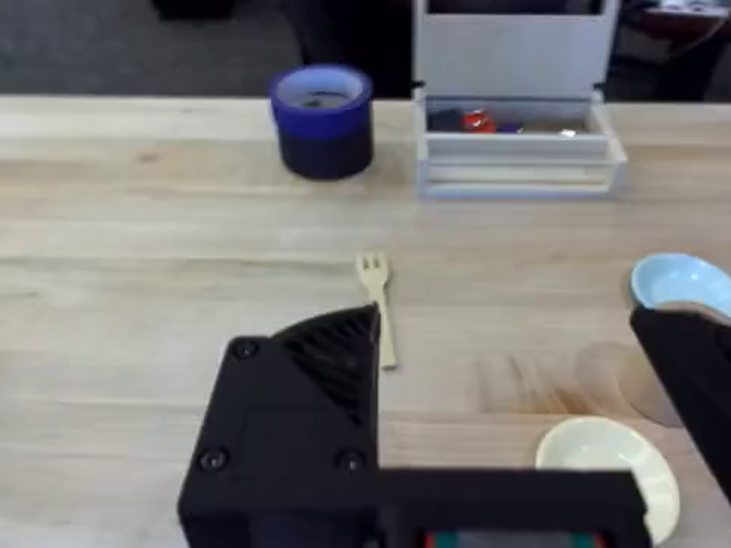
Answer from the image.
[request] How far does the camera sit from pixel (70, 67) (inches)? Answer in JSON.
[reply] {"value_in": 102.3}
[request] Check if pixel (12, 169) is closer to camera than pixel (121, 41). Answer in JSON.
[reply] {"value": true}
[request] How much further from the lens than pixel (344, 305) is pixel (577, 206) (inches)? Answer in JSON.
[reply] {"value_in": 3.0}
[request] Please determine how far apart pixel (70, 67) and pixel (12, 169) are. Measure in inches. Answer in JSON.
[reply] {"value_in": 95.7}
[request] Does pixel (716, 96) sit beyond the 50 inches mark from the camera? Answer in JSON.
[reply] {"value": true}
[request] Compute the depth of pixel (70, 143) in camera coordinates. Measure in inches. Answer in JSON.
[reply] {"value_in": 23.1}
[request] dist pixel (577, 206) to pixel (344, 305) (inches)? Answer in JSON.
[reply] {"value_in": 9.3}
